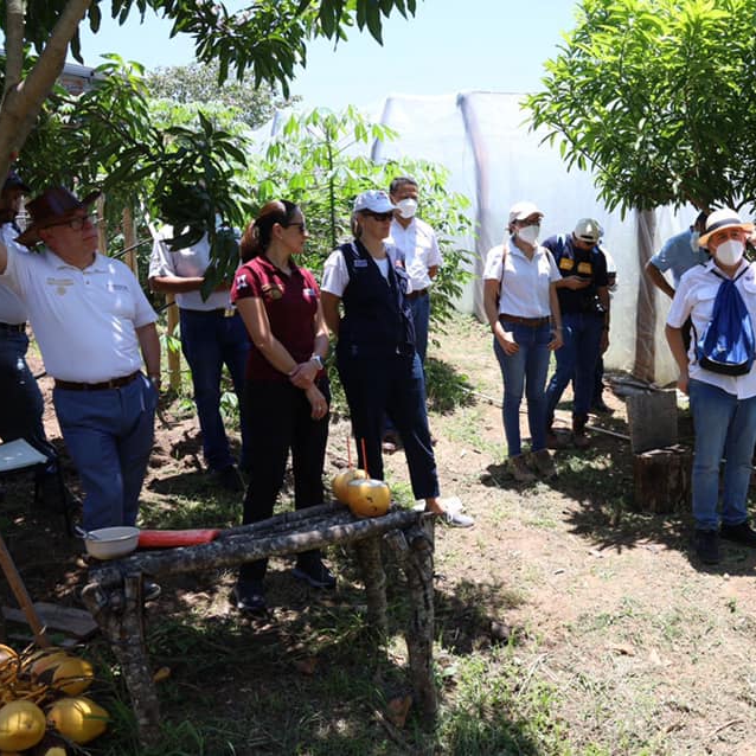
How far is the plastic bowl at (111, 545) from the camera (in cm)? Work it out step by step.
Edges: (84, 545), (139, 537)
Actual span ~ 17.4 cm
Apparent span = sqrt((139 - 84)**2 + (545 - 537)**2) = 56 px
Focal length ~ 850 px
Depth = focal length * actual span / apparent span = 850 * 17.4 / 56 = 264.1 cm
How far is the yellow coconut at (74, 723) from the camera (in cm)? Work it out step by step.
Edges: (47, 719), (109, 719)
Actual span ~ 19.9 cm
Apparent span = 109 - 47 = 62 px
Depth = focal length * actual span / apparent span = 850 * 19.9 / 62 = 272.8 cm
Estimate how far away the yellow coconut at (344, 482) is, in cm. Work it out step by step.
Edges: (360, 469), (335, 499)
Actual span ~ 15.2 cm
Apparent span = sqrt((360 - 335)**2 + (499 - 469)**2) = 39 px
Depth = focal length * actual span / apparent span = 850 * 15.2 / 39 = 331.3 cm
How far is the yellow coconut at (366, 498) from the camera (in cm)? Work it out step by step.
Edges: (345, 498), (392, 498)
Actual span ~ 17.4 cm
Apparent span = 392 - 345 = 47 px
Depth = focal length * actual span / apparent span = 850 * 17.4 / 47 = 314.7 cm
